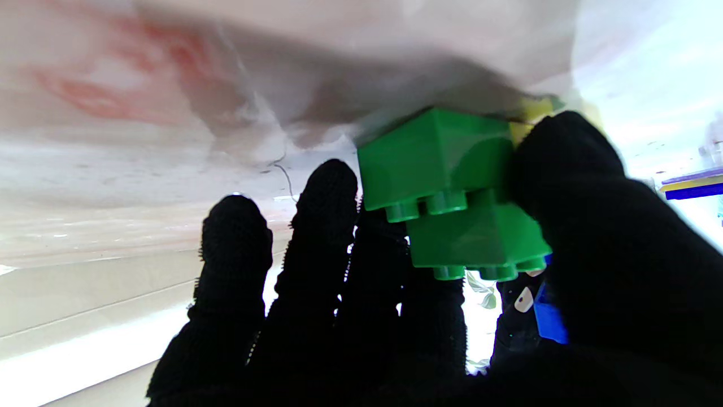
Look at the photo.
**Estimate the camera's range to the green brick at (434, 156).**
7.2 centimeters

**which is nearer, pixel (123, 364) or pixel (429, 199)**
pixel (429, 199)

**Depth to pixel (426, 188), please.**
7.3 centimeters

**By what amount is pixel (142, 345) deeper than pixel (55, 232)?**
21.5 centimeters

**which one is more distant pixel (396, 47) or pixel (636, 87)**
pixel (636, 87)

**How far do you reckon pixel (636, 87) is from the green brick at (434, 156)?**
5.7 centimeters

